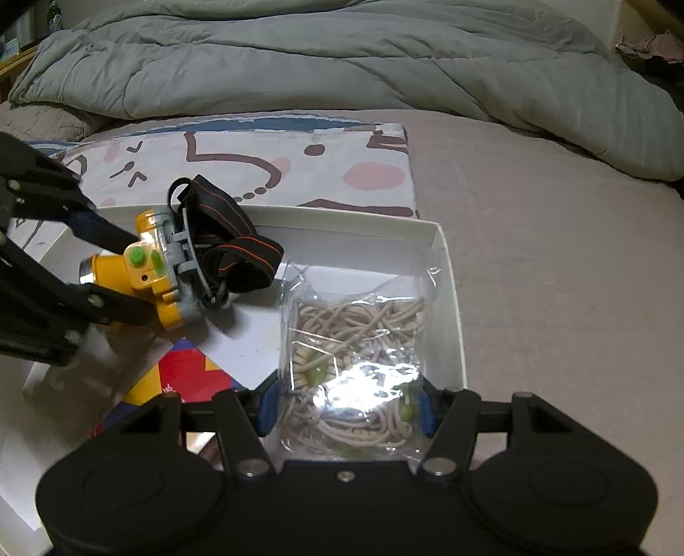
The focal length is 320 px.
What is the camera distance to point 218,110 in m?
0.480

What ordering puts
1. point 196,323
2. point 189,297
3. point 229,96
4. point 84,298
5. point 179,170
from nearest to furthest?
point 84,298 → point 189,297 → point 196,323 → point 179,170 → point 229,96

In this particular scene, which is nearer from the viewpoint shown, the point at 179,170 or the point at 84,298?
the point at 84,298

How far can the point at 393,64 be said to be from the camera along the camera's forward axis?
0.448 m

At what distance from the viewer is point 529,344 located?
21.7 centimetres

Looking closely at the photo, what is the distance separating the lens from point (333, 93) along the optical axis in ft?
1.538

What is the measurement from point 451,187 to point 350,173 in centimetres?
12.4

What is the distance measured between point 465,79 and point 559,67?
0.271 metres

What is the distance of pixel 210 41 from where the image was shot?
45.7cm

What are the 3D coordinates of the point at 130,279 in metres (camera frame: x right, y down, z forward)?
(-0.123, -0.010, 0.148)

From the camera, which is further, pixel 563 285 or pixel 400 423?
pixel 563 285

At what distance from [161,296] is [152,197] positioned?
207 mm

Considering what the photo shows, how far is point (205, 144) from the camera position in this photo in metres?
0.336

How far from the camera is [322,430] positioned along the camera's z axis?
118 millimetres

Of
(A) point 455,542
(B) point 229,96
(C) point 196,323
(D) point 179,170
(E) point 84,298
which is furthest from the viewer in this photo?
(B) point 229,96

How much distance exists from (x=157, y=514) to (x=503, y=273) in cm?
29.0

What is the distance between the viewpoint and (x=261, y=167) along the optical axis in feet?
1.071

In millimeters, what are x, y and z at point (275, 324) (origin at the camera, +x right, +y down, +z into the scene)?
(-47, 18, 198)

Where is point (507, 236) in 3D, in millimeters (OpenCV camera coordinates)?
(163, -62, 296)

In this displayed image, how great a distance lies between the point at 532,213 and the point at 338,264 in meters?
0.259

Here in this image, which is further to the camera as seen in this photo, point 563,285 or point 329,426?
point 563,285

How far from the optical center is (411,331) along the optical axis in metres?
0.137

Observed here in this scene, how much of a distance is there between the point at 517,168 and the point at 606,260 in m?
0.192
